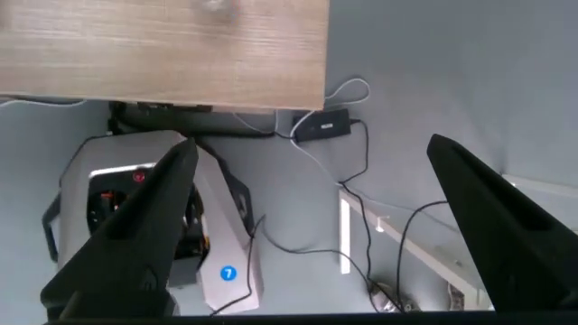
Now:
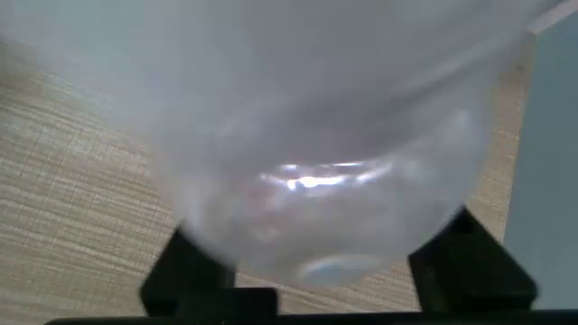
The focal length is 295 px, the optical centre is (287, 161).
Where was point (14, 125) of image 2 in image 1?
out of view
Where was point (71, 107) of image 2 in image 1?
out of view
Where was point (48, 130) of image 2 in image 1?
out of view
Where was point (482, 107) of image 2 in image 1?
out of view
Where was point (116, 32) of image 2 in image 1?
out of view
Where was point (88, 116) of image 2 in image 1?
out of view
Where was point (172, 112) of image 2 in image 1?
out of view
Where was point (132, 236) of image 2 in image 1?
[98, 23]
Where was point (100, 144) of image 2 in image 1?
out of view
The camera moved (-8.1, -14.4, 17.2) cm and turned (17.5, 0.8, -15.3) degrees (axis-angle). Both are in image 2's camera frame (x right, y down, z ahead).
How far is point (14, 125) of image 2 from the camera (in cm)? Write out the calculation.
Match in image 1: out of view, so can't triangulate
Depth ≈ 18.2 cm
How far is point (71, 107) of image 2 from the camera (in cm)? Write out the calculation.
Match in image 1: out of view, so can't triangulate
Depth ≈ 19.0 cm
